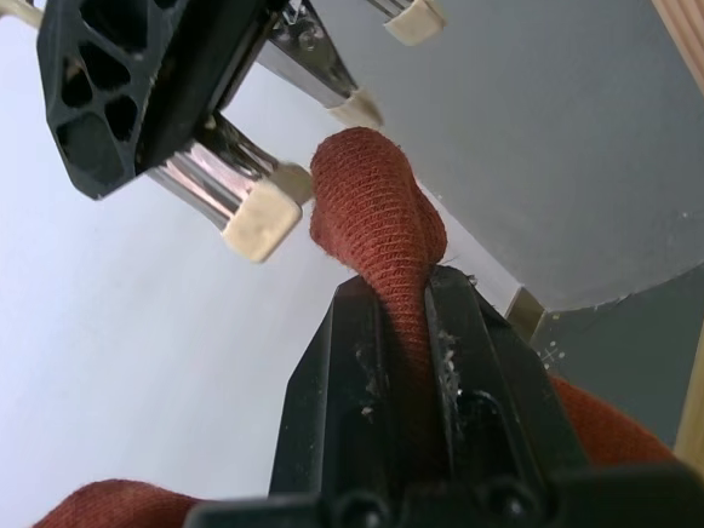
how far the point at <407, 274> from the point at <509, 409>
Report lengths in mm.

33 mm

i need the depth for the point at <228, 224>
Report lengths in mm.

120 mm

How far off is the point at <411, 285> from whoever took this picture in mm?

87 mm

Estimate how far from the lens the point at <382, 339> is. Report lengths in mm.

75 mm

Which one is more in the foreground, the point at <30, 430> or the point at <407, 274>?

The point at <407, 274>

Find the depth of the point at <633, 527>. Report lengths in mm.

47 mm

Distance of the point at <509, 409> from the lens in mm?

62 mm

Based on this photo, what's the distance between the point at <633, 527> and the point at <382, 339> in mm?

39 mm

